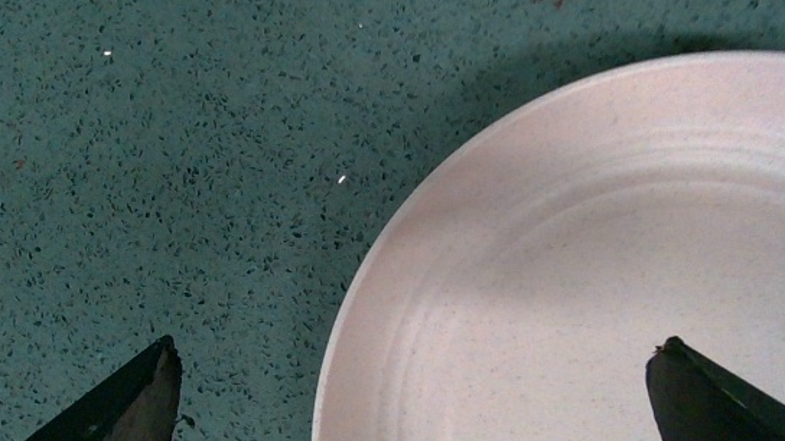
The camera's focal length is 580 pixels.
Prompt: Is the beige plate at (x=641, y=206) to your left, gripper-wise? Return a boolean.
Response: False

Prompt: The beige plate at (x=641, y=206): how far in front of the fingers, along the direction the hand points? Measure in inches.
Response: I'd say 3.3 inches.

